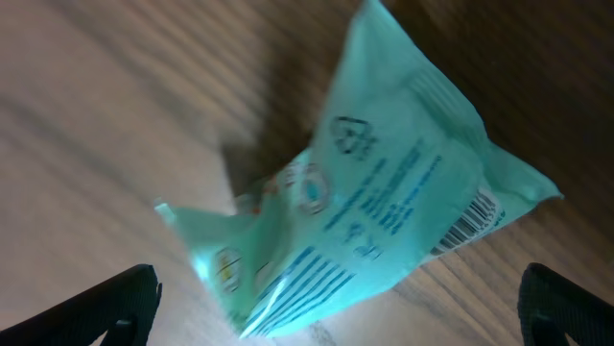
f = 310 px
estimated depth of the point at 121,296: 0.077 meters
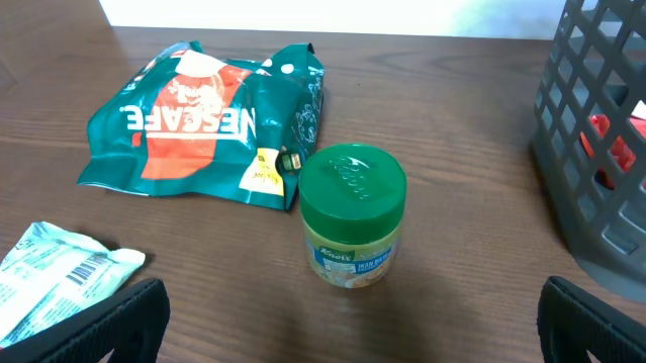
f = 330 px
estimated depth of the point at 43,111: 0.424 meters
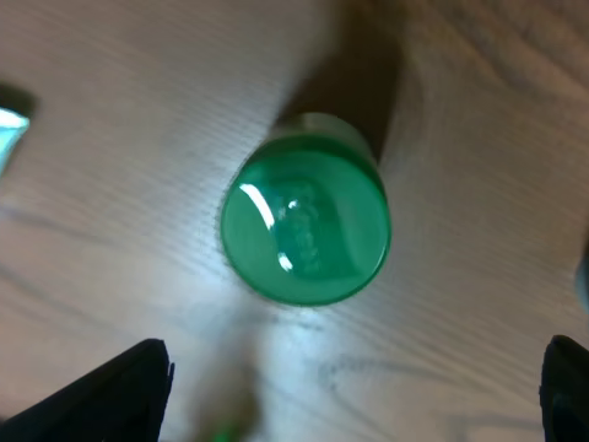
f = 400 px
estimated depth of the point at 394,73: 0.203 meters
